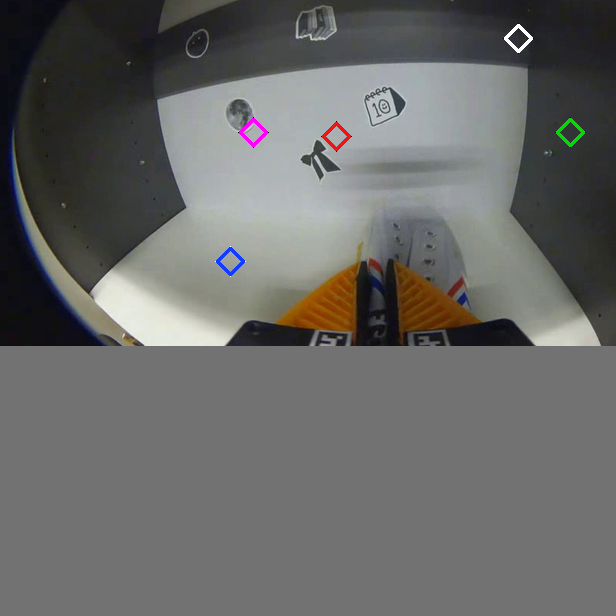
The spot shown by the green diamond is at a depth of 0.105 metres.
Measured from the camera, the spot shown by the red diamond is 0.246 metres away.
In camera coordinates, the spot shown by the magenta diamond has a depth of 0.274 metres.
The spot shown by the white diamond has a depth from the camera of 0.139 metres.
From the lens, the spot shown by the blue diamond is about 0.248 metres away.
